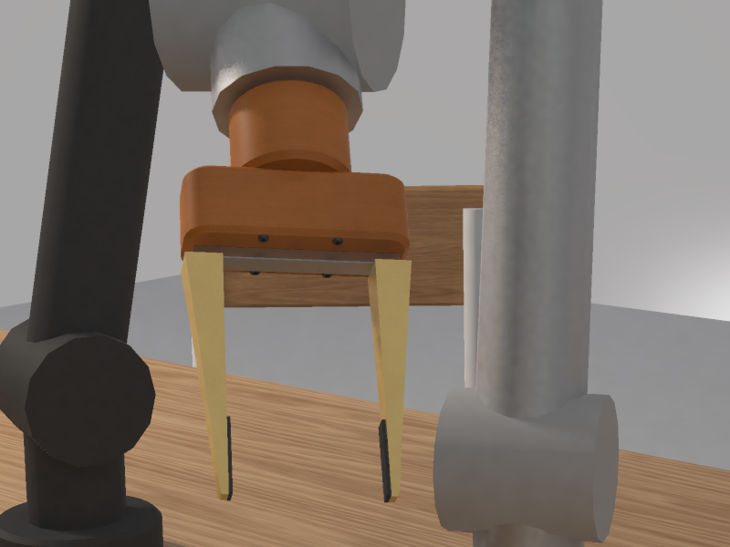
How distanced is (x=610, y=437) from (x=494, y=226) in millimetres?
156

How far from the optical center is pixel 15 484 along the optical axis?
1.64 metres

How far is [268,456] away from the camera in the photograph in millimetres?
1722

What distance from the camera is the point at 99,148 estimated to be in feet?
4.45

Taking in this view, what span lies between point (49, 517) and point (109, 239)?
218 mm

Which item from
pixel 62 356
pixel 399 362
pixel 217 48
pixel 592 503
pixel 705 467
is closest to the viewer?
pixel 399 362

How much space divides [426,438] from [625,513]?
29.9 cm

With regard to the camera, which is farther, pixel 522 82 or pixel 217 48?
pixel 522 82

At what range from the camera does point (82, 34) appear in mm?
1355

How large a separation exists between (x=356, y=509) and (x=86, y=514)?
259mm

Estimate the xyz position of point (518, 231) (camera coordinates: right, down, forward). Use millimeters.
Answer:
(98, -27, 1164)

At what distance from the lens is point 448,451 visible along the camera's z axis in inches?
45.71

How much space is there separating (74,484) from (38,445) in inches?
1.61

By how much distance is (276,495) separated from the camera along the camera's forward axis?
159.4cm

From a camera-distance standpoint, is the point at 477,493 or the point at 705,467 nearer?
the point at 477,493

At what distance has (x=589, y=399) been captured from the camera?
1.17 meters

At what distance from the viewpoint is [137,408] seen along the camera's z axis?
1.38 meters

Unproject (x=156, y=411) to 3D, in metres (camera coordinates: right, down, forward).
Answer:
(-0.216, 0.144, 1.905)

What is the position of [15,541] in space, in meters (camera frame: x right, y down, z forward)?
(-0.262, 0.201, 1.376)

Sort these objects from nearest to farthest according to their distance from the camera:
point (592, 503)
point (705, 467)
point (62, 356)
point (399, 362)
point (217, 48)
point (399, 362)
point (217, 48)
point (592, 503)
point (62, 356)
point (705, 467)

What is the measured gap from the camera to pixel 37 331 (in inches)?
54.24

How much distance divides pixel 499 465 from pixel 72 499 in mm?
388

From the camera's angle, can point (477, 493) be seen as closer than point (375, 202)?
No
